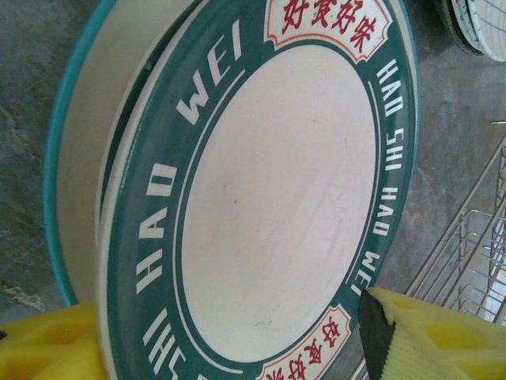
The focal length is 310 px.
Q: Forward distance along the gripper's axis, fingertips to the plate seen at 258,185 in cm? Digits only.
A: 4
Q: Tell me how to nudge the arm so it's aiming right at the plate seen at 258,185. In cm, please. Digits only. Use signs: + is right and up.
A: (+0, +2)
